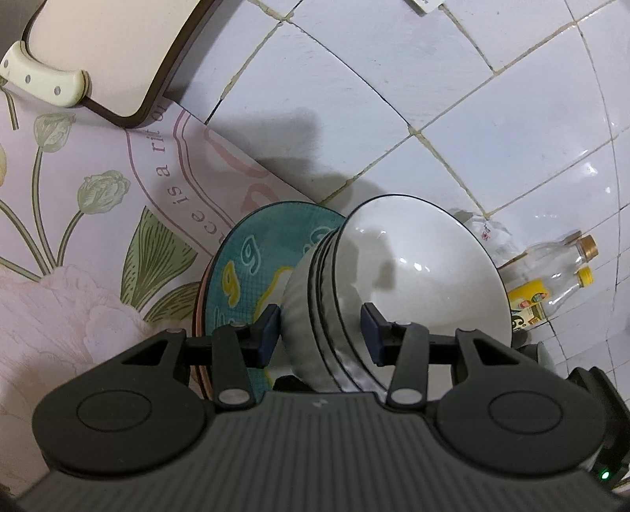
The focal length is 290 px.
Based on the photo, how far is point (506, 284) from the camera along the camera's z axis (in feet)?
1.156

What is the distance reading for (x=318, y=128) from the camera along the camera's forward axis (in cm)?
25.4

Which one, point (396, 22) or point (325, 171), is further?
point (325, 171)

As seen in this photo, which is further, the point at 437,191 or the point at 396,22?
the point at 437,191

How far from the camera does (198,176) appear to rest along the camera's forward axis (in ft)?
0.721

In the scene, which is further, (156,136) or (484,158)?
(484,158)

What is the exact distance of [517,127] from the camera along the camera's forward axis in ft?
0.709

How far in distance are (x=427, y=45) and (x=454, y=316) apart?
204 millimetres

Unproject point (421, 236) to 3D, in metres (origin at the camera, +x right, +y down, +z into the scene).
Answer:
(0.071, -0.004, 0.189)

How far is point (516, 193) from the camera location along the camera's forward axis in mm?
278

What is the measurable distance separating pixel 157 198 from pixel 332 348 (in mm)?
159

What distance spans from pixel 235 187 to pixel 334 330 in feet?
0.553

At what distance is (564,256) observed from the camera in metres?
0.303

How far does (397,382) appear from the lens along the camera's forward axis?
0.065m

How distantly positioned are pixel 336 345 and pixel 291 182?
221 mm

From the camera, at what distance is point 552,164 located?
9.29 inches

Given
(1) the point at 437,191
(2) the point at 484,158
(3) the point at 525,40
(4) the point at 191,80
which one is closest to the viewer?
(3) the point at 525,40

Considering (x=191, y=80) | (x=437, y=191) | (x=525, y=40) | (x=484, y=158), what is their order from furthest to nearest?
(x=437, y=191)
(x=484, y=158)
(x=191, y=80)
(x=525, y=40)

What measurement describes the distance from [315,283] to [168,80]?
0.632 ft

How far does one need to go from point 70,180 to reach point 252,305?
6.05 inches

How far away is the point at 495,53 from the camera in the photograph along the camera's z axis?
0.168m

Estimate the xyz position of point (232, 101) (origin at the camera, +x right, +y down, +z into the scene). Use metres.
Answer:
(-0.075, -0.129, 0.236)

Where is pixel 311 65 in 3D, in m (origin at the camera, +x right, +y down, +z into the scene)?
(-0.004, -0.144, 0.207)
